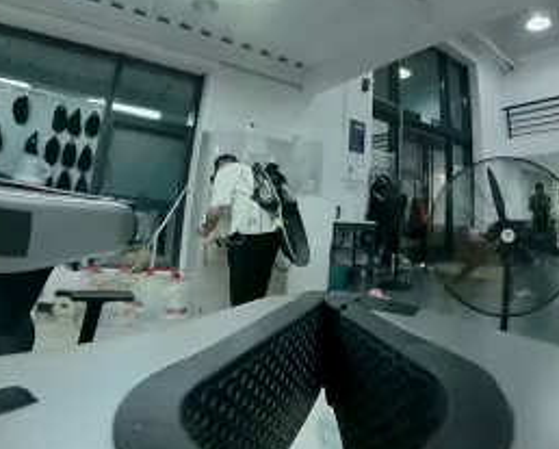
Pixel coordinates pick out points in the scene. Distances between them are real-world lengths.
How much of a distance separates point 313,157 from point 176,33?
6.629 feet

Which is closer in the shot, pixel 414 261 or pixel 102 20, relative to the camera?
pixel 102 20

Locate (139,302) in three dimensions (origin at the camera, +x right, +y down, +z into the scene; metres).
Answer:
(-1.180, 0.689, 2.809)

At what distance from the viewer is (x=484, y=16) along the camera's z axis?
69.35 inches

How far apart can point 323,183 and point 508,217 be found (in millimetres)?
2716

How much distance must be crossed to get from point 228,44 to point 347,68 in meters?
1.360

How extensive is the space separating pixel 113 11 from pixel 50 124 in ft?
4.151

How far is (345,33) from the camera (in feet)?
9.064

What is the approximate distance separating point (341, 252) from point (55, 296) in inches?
120.18

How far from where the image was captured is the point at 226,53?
3.237m

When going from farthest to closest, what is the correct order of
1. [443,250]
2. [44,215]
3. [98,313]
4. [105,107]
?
[105,107], [443,250], [98,313], [44,215]

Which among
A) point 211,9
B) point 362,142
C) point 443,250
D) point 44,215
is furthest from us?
point 362,142

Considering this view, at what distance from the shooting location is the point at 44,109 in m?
2.793

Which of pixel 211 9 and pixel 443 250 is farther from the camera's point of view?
pixel 211 9

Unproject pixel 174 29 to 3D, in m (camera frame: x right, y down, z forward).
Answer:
(-1.158, -1.947, 2.949)

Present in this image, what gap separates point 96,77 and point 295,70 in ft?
7.440

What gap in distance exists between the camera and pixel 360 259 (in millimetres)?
4389

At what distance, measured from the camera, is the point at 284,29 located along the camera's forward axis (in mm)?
2819

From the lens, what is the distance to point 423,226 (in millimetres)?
4930

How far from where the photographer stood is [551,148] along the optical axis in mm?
5472

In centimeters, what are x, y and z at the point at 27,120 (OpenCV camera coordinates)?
(-248.5, -85.0, 272.7)

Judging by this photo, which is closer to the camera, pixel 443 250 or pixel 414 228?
pixel 443 250

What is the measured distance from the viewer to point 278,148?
325.8 cm
